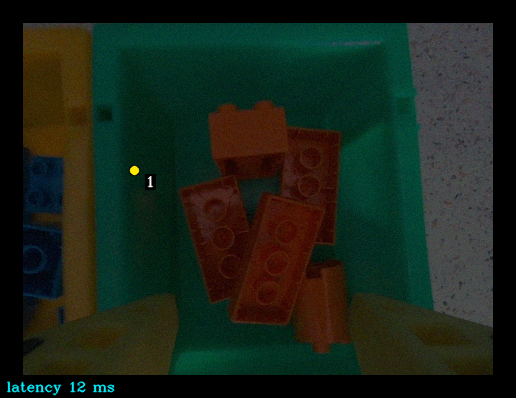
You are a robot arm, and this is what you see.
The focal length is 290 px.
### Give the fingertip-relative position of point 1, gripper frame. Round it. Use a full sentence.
The displacement from the fingertips to point 1 in the end-effector frame is 5 cm left, 3 cm up and 4 cm forward.

